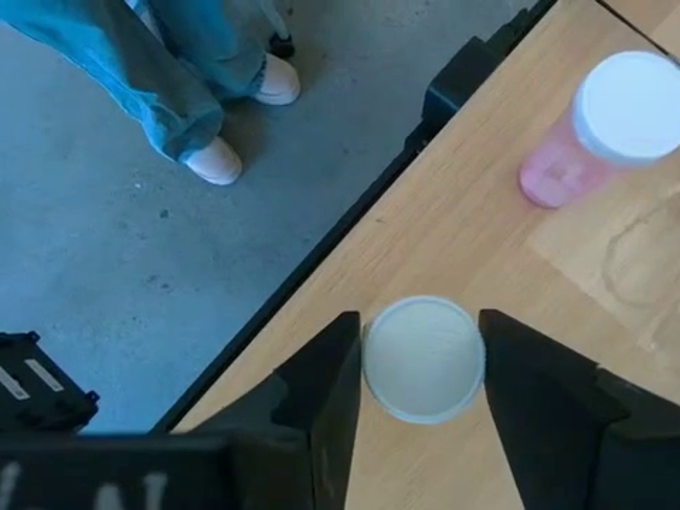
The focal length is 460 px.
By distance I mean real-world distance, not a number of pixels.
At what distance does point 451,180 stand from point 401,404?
94mm

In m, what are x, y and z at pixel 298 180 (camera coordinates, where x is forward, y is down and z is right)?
(1.113, -0.181, -0.098)

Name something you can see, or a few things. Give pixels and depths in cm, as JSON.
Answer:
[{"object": "whitish cap", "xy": [422, 359], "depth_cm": 8.8}, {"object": "pink bottle", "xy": [595, 135], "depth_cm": 9.5}]

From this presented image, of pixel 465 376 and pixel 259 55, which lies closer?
pixel 465 376

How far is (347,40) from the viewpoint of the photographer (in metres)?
1.147

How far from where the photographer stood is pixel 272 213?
1.109 metres

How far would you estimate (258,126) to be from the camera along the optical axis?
1.149m

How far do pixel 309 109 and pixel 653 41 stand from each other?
3.399ft

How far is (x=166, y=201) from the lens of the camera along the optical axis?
1158mm

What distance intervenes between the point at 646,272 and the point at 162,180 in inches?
46.24

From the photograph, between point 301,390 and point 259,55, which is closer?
point 301,390

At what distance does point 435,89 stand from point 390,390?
8.38 inches

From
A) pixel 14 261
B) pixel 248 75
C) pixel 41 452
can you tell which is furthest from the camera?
pixel 14 261

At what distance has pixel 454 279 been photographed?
0.507 ft

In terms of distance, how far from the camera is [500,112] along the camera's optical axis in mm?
159

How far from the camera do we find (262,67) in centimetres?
107.6

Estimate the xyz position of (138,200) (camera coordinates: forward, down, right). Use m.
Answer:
(1.170, -0.136, -0.497)

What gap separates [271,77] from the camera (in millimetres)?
1079
